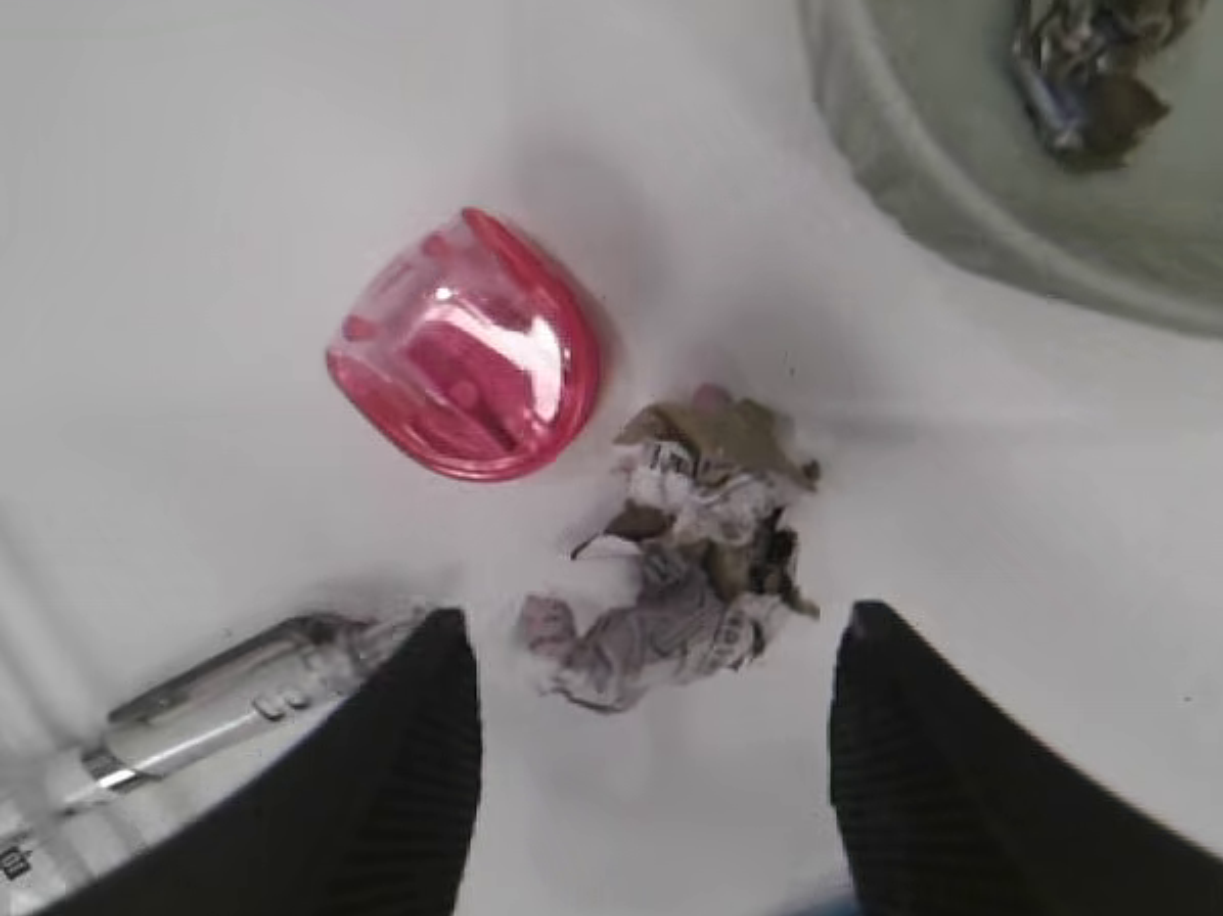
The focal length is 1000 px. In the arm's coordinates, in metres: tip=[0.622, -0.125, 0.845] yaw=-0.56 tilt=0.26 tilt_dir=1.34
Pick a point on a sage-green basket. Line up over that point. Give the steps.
Sage-green basket: pixel (921, 166)
Spot straight below the gripper: (665, 541)
Offset right in the image ≈ 0.041 m
Offset up in the image ≈ 0.059 m
Image right, in the arm's axes = (cos(yaw), sin(yaw)) = (cos(-0.56), sin(-0.56)) = (0.847, -0.531)
Image up, in the arm's axes = (-sin(yaw), cos(yaw)) = (0.531, 0.847)
Move = offset right × image right + offset up × image up = 0.041 × (0.847, -0.531) + 0.059 × (0.531, 0.847) = (0.066, 0.028) m
New position = tip + move = (0.622, -0.125) + (0.066, 0.028) = (0.688, -0.097) m
Length of the move = √(0.066² + 0.028²) = 0.072 m
Lined up before the move (within 0.02 m)? 0.072 ≥ 0.02, so no
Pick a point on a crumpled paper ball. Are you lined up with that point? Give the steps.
Crumpled paper ball: pixel (675, 565)
Spot straight below the gripper: (665, 541)
Offset right in the image ≈ 0.001 m
Offset up in the image ≈ -0.004 m
Image right, in the arm's axes = (cos(yaw), sin(yaw)) = (cos(-0.56), sin(-0.56)) = (0.847, -0.531)
Image up, in the arm's axes = (-sin(yaw), cos(yaw)) = (0.531, 0.847)
Move = offset right × image right + offset up × image up = 0.001 × (0.847, -0.531) + (-0.004) × (0.531, 0.847) = (-0.001, -0.004) m
New position = tip + move = (0.622, -0.125) + (-0.001, -0.004) = (0.621, -0.129) m
Length of the move = √((-0.001)² + (-0.004)²) = 0.004 m
Lined up (within 0.02 m)? 0.004 < 0.02, so yes
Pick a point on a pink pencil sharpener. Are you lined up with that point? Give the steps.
Pink pencil sharpener: pixel (467, 344)
Spot straight below the gripper: (665, 541)
Offset right in the image ≈ -0.031 m
Offset up in the image ≈ 0.031 m
Image right, in the arm's axes = (cos(yaw), sin(yaw)) = (cos(-0.56), sin(-0.56)) = (0.847, -0.531)
Image up, in the arm's axes = (-sin(yaw), cos(yaw)) = (0.531, 0.847)
Move = offset right × image right + offset up × image up = -0.031 × (0.847, -0.531) + 0.031 × (0.531, 0.847) = (-0.010, 0.043) m
New position = tip + move = (0.622, -0.125) + (-0.010, 0.043) = (0.612, -0.082) m
Length of the move = √((-0.010)² + 0.043²) = 0.044 m
Lined up (within 0.02 m)? 0.044 ≥ 0.02, so no
